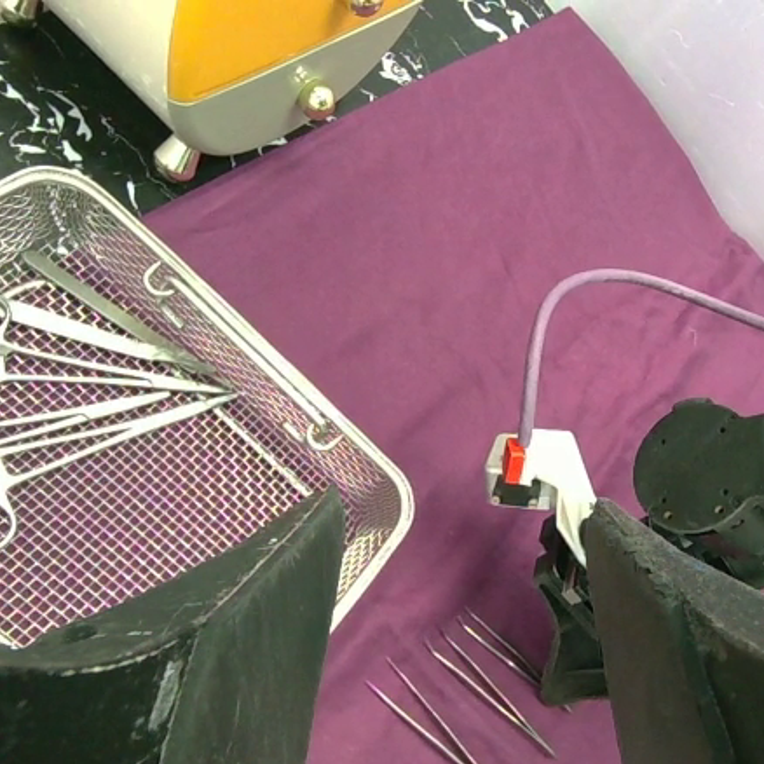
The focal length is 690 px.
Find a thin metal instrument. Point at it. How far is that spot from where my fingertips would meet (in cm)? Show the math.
Where the fingertips would meet: pixel (460, 510), depth ≈ 14.9 cm
Thin metal instrument: pixel (68, 283), depth ≈ 36.7 cm
Forward = object depth − fingertip depth = 36.7 − 14.9 = 21.8 cm
Right of the fingertips ≈ -21.4 cm
Down from the fingertips ≈ -9.4 cm
Total distance = √(forward² + right² + down²) = √(21.8² + (-21.4)² + (-9.4)²) = 32.0 cm
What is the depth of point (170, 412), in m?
0.37
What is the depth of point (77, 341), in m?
0.36
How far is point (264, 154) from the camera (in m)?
0.46
